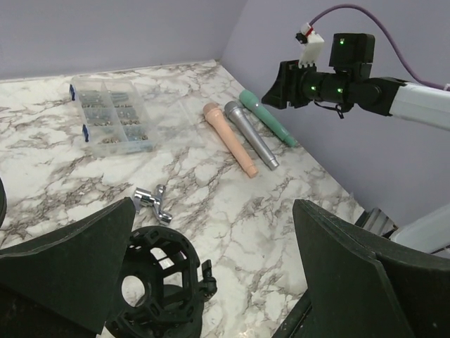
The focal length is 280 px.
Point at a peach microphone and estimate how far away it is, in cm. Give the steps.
Position in the image: (213, 113)
Opposite edges: (206, 104), (257, 172)
Size in the image = √((257 - 206)² + (172 - 104)²) = 85 px
True size ≈ 23.1 cm
Depth = focal length · true size / size in the image = 280 · 23.1 / 85 = 76.1 cm
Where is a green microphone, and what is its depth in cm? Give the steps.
Position in the image: (247, 98)
Opposite edges: (241, 92), (294, 145)
Size in the image = √((294 - 241)² + (145 - 92)²) = 75 px
True size ≈ 23.4 cm
Depth = focal length · true size / size in the image = 280 · 23.4 / 75 = 87.4 cm
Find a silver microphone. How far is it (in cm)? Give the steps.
Position in the image: (233, 110)
Opposite edges: (227, 103), (278, 166)
Size in the image = √((278 - 227)² + (166 - 103)²) = 81 px
True size ≈ 23.1 cm
Depth = focal length · true size / size in the image = 280 · 23.1 / 81 = 79.9 cm
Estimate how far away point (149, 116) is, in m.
0.678
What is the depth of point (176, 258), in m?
0.285
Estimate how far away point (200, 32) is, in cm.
85.0
